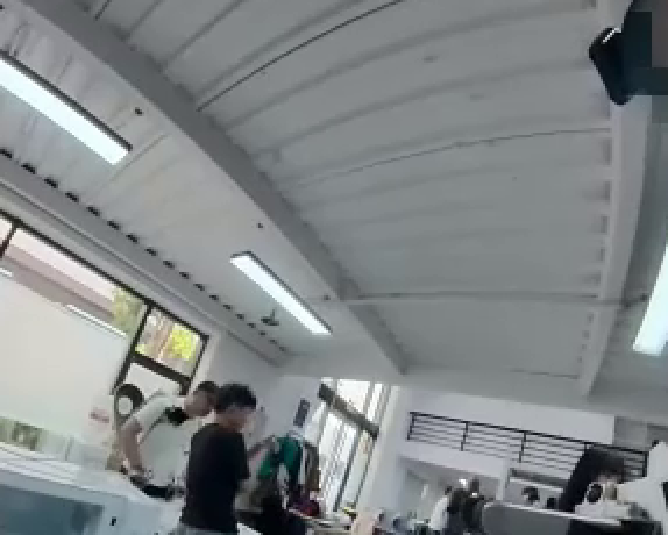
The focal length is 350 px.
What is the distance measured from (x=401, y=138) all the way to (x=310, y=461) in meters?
4.565

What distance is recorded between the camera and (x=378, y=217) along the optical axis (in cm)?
247.8

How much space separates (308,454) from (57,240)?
438.5cm

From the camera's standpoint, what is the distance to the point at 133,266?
134.22 inches

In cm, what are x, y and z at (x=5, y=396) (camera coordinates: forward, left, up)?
(229.1, 310.3, -99.4)

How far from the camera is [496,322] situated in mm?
3103

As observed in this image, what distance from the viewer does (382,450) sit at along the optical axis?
18.868ft

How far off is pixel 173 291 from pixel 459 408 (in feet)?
19.516

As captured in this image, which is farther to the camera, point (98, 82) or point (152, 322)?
point (152, 322)

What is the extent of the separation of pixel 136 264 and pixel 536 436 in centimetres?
810.3

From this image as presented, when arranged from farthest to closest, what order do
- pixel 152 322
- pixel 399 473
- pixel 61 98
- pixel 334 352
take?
pixel 399 473
pixel 334 352
pixel 152 322
pixel 61 98

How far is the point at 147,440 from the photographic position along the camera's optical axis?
5.806 ft

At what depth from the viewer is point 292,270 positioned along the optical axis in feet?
10.780

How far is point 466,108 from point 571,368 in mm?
2875

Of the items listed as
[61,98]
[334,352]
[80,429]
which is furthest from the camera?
[334,352]

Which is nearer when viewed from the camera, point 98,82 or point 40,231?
point 98,82

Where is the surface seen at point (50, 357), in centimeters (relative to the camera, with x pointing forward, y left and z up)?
(277.1, 284.6, -71.6)

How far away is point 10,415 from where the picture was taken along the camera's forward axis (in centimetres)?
227.8

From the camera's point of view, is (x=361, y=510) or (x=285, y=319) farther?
(x=361, y=510)

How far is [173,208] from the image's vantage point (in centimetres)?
285.3

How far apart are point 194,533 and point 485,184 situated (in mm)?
2361

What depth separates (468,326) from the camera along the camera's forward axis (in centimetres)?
329.1

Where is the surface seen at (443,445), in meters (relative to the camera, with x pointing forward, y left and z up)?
(6.407, -2.319, -3.344)
